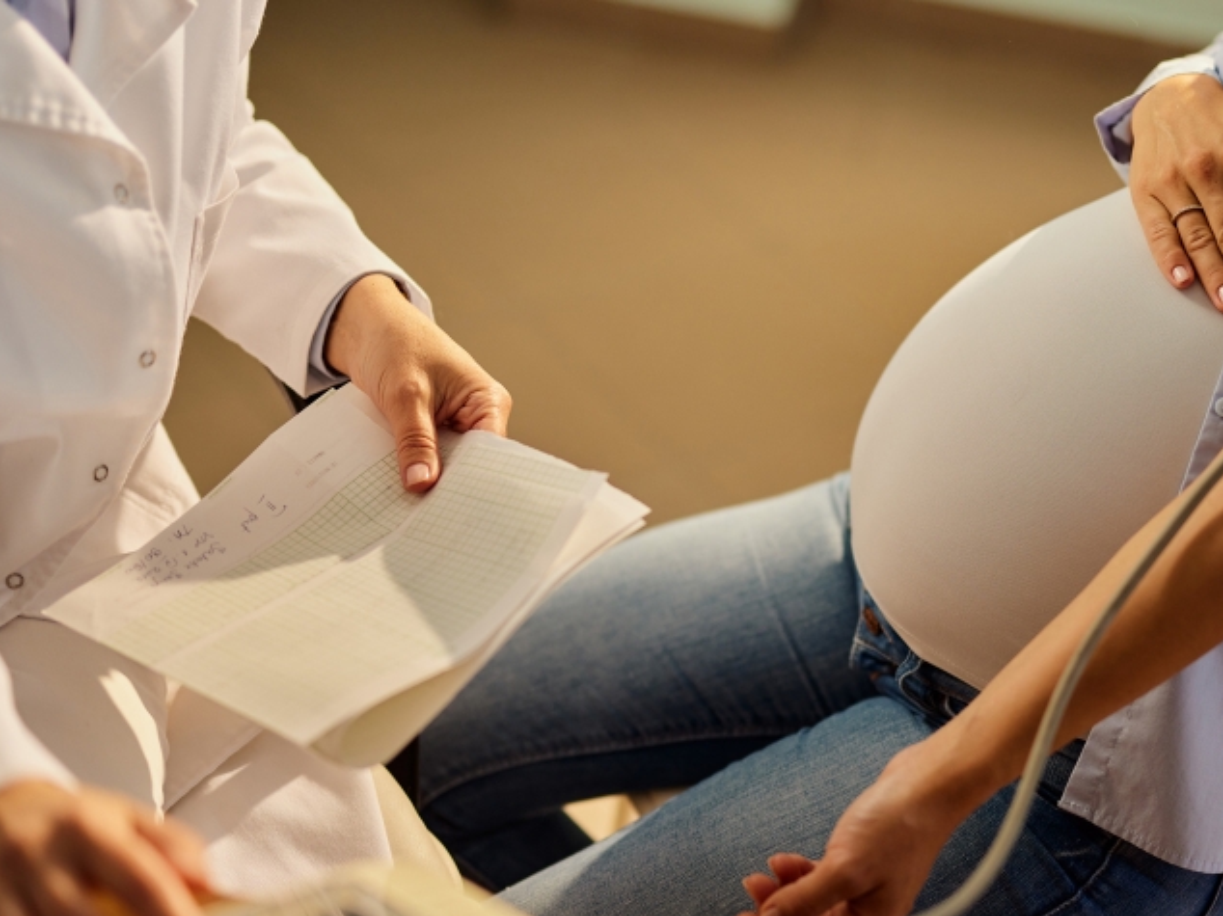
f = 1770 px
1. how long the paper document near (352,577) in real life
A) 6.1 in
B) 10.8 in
B) 10.8 in
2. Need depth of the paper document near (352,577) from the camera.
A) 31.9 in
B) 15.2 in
A) 31.9 in
